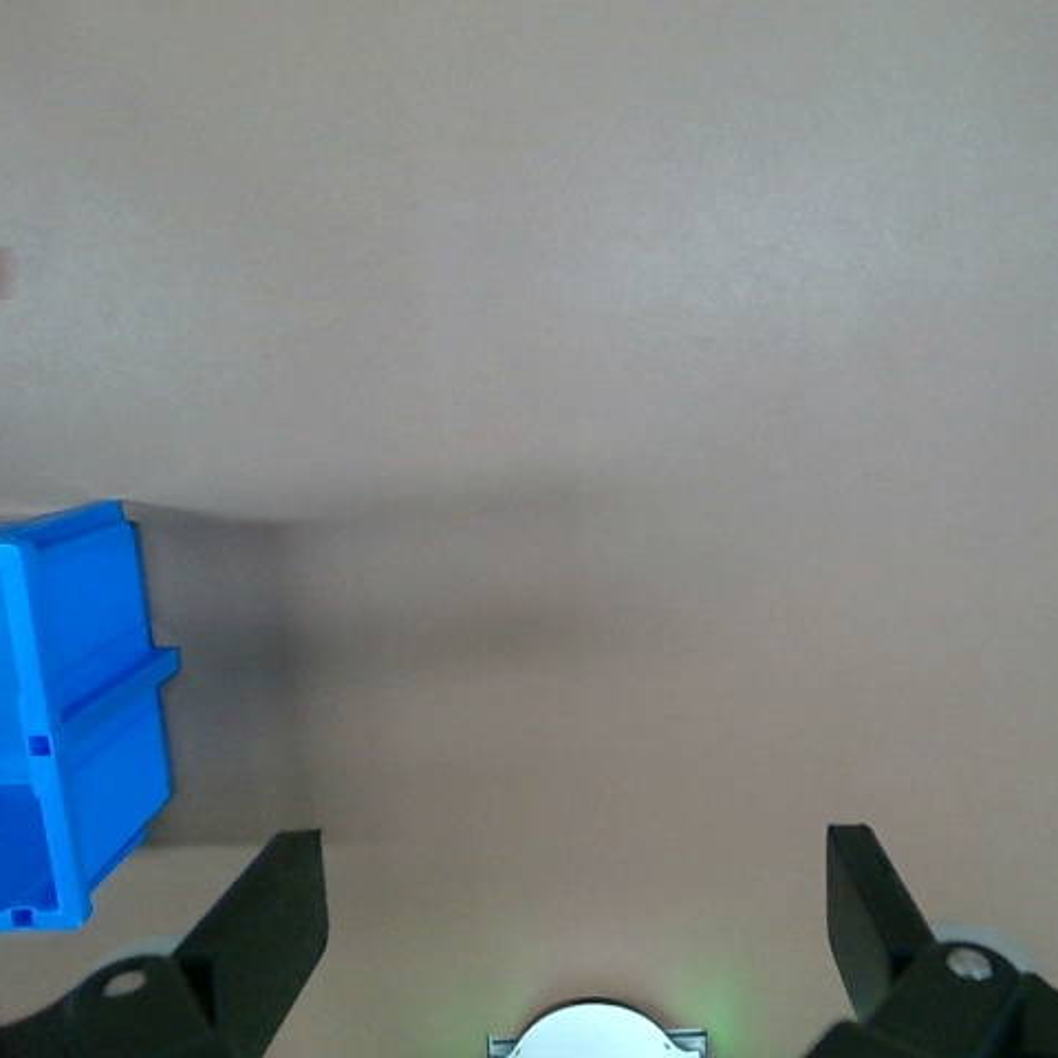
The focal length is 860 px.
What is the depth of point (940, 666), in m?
0.655
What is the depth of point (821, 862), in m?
0.689
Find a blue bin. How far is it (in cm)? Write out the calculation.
Position in the image: (42, 662)
Opposite edges: (50, 516), (50, 926)
Size in pixels = 926 - 516 = 410 px
Physical size ≈ 25.5 cm
Distance = focal length · physical size / size in pixels = 860 · 25.5 / 410 = 53.5 cm
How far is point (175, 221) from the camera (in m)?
0.585
